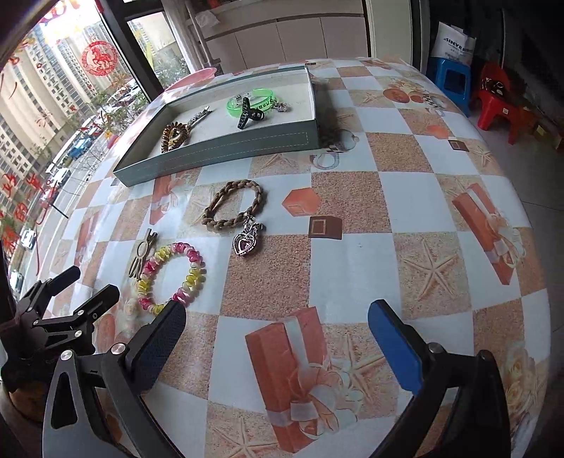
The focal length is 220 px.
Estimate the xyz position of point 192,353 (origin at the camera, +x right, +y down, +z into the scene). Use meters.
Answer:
(-0.063, 0.084, 0.138)

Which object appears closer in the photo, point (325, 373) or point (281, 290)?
point (325, 373)

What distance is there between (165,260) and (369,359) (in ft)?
0.612

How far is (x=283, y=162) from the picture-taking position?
0.690 ft

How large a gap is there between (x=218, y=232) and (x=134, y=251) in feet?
0.358

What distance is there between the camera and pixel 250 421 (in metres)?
0.106

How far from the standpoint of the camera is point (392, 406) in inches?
3.61

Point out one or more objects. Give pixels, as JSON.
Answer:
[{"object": "braided bracelet", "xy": [233, 208]}]

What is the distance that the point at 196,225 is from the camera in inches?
7.74

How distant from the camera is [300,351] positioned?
125 mm

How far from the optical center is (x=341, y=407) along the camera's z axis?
0.101 metres

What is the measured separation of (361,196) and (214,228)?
0.131 meters

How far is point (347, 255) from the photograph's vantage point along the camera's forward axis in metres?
0.150

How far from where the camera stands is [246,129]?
0.252 m

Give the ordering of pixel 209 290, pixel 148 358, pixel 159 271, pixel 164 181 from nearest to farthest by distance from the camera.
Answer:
pixel 148 358 < pixel 209 290 < pixel 159 271 < pixel 164 181

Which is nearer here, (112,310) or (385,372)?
(385,372)

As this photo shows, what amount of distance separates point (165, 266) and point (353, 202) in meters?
0.176

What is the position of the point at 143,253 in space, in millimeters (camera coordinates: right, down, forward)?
(-136, 13, 193)
